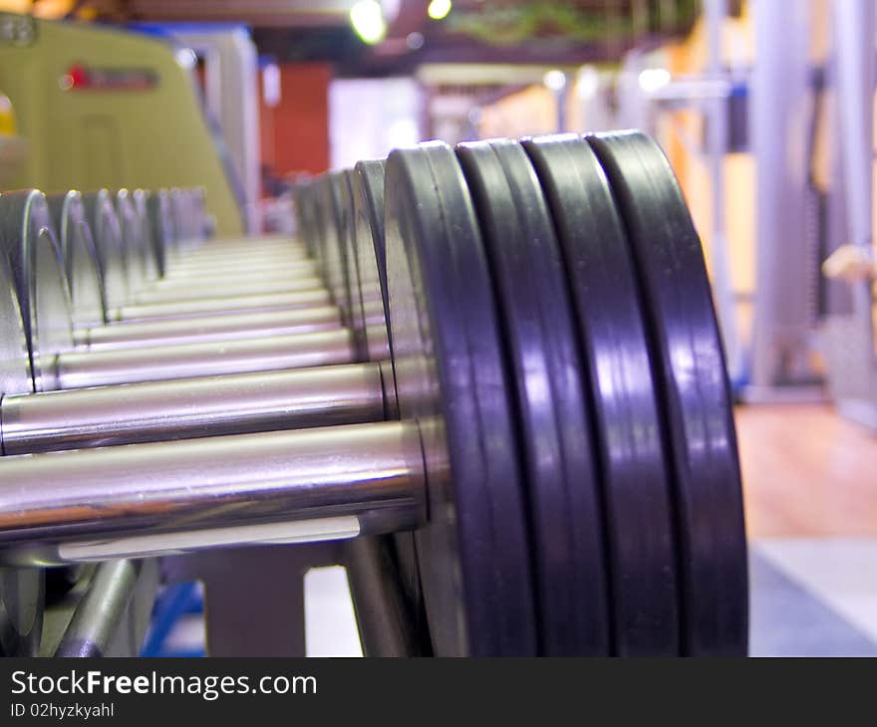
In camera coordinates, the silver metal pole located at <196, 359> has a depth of 26 inches.
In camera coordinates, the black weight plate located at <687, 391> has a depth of 18 inches.
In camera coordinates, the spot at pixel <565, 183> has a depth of 19 inches.
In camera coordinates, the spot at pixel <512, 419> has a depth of 18 inches.
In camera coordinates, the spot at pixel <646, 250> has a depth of 19 inches.
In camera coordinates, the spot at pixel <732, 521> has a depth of 18 inches.
